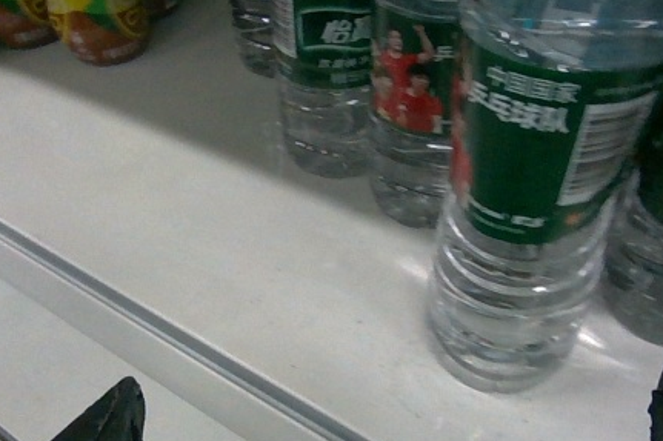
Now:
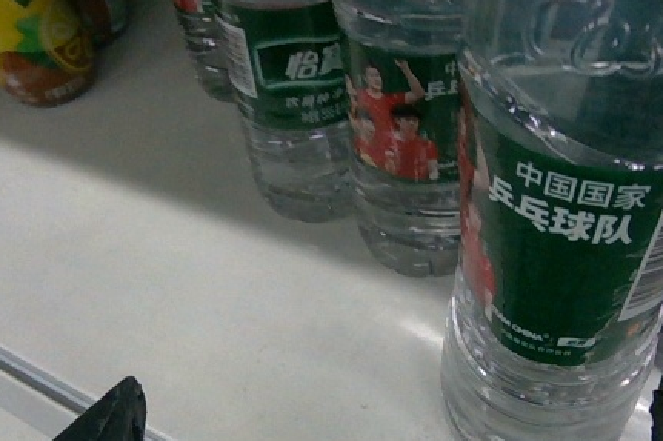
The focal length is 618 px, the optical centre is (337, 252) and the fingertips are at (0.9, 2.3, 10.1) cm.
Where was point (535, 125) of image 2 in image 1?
[502, 37]
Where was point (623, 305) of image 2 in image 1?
[563, 188]
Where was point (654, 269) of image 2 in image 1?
[586, 160]
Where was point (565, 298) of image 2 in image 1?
[519, 180]
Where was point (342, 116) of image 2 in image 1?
[365, 80]
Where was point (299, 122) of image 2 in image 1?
[329, 82]
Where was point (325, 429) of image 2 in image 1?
[324, 336]
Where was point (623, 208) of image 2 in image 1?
[561, 101]
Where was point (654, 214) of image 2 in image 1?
[582, 108]
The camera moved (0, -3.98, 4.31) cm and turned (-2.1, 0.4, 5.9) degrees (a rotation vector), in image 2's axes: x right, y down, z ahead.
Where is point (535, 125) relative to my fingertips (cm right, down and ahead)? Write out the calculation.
In image 1: (502, 37)
Lens distortion: small
With the camera's turn undone = (502, 37) rotated by (2.1, -0.4, -5.9) degrees = (475, -4)
Shift in y = -4 - 125 = -129 px
Pixels from centre = -4 - 252 = -256 px
Depth = (focal length · move down - pixels from centre · move ahead) / shift = (618 · (-3.98) - (-256) · 4.31) / (-129) = (-2459.64 - (-1103.36)) / (-129) = -1356.28 / (-129) = 10.5 cm
Right of the camera = (x - centre x) · depth / focal length = (535 - 337) · 10.5 / 618 = 3.4 cm
Down from the camera = (y - centre y) · depth / focal length = (125 - 252) · 10.5 / 618 = -2.2 cm
Offset = (right, down, depth) - fingertips = (3.4, -2.2, 10.5) - (0.9, 2.3, 10.1) = (2.5, -4.5, 0.4) cm
Between the fingers? no
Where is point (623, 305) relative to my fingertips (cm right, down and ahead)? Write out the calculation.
In image 1: (563, 188)
Lens distortion: small
With the camera's turn undone = (563, 188) rotated by (2.1, -0.4, -5.9) degrees = (550, 142)
Shift in y = 142 - 305 = -163 px
Pixels from centre = 142 - 252 = -110 px
Depth = (focal length · move down - pixels from centre · move ahead) / shift = (618 · (-3.98) - (-110) · 4.31) / (-163) = (-2459.64 - (-474.1)) / (-163) = -1985.54 / (-163) = 12.2 cm
Right of the camera = (x - centre x) · depth / focal length = (623 - 337) · 12.2 / 618 = 5.6 cm
Down from the camera = (y - centre y) · depth / focal length = (305 - 252) · 12.2 / 618 = 1.0 cm
Offset = (right, down, depth) - fingertips = (5.6, 1.0, 12.2) - (0.9, 2.3, 10.1) = (4.7, -1.3, 2.1) cm
Between the fingers? no
